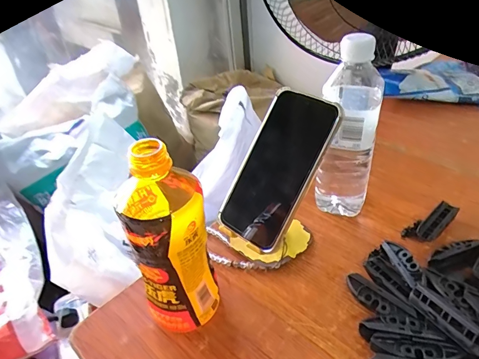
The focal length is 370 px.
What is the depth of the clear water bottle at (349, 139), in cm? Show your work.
Opposite edges: (361, 33), (335, 215)
Real size ≈ 21.4 cm
Size in the image = √((361 - 335)² + (215 - 33)²) = 184 px
Depth = focal length · real size / size in the image = 370 · 21.4 / 184 = 43.0 cm
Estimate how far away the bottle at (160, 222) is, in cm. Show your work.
Opposite edges: (137, 140), (202, 324)
Real size ≈ 17.6 cm
Size in the image = √((202 - 137)² + (324 - 140)²) = 195 px
Depth = focal length · real size / size in the image = 370 · 17.6 / 195 = 33.4 cm
